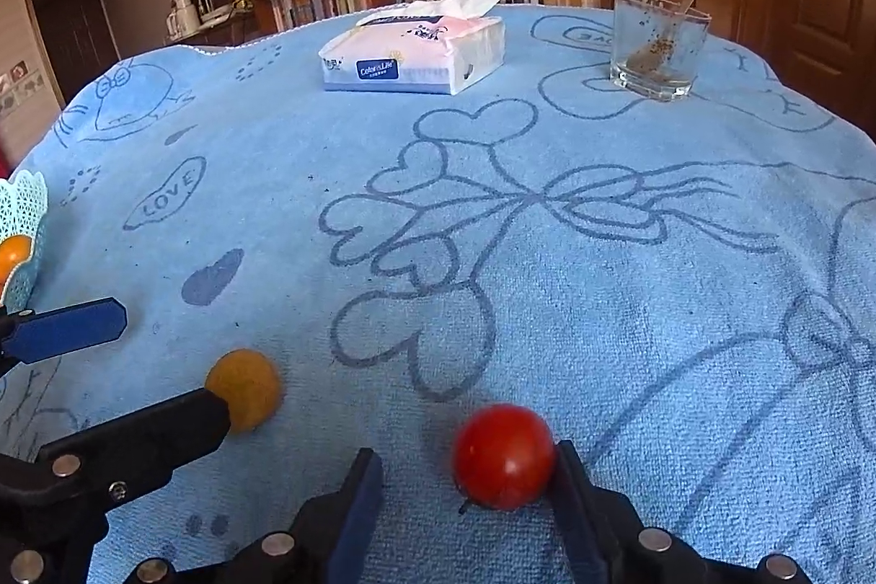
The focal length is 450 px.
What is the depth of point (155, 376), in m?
0.153
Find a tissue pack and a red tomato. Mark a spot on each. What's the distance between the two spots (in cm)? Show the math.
Tissue pack: at (419, 47), depth ≈ 25.5 cm
Red tomato: at (503, 450), depth ≈ 10.5 cm
Offset across the image ≈ 23.4 cm
Depth offset = 25.5 − 10.5 = 15.0 cm
Total distance = √(offset across the image² + depth offset²) = √(23.4² + 15.0²) = 27.8 cm
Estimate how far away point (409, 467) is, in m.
0.125
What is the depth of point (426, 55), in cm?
25.6
